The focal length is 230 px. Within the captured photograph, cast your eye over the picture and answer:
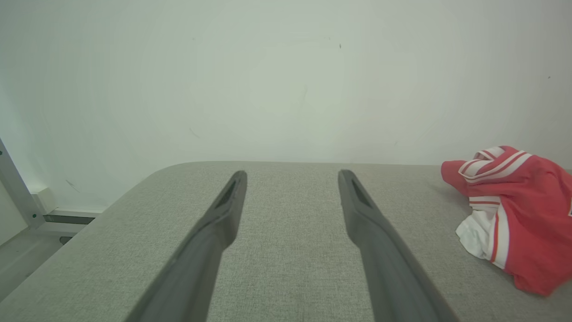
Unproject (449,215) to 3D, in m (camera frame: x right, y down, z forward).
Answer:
(0.239, 0.079, 0.312)

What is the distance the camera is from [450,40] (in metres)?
0.55

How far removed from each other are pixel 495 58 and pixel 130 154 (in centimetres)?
107.2

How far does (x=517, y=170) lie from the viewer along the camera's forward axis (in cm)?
26.0

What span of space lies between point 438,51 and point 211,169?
24.88 inches

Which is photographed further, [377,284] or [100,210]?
[100,210]

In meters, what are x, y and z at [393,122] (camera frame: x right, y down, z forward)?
(0.306, -0.107, 0.630)

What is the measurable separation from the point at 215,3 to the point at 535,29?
2.661 feet

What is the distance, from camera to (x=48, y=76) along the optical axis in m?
0.63

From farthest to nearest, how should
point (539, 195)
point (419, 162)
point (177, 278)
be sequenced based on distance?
point (419, 162) > point (539, 195) > point (177, 278)

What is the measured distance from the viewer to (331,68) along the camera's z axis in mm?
592

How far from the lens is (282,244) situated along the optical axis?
26.8 centimetres

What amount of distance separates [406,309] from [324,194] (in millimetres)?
314

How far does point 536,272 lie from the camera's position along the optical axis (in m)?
0.20

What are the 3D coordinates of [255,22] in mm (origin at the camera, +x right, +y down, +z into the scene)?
(-74, -343, 566)

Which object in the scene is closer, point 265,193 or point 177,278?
point 177,278

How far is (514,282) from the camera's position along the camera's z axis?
214 millimetres

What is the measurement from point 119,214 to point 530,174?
0.58m

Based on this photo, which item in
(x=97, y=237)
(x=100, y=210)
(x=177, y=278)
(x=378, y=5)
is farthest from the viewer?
(x=100, y=210)

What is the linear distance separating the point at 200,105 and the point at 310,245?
530 millimetres

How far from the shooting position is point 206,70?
2.004 feet

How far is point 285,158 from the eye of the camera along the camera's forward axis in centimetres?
68.5

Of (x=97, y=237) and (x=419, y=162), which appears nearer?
(x=97, y=237)
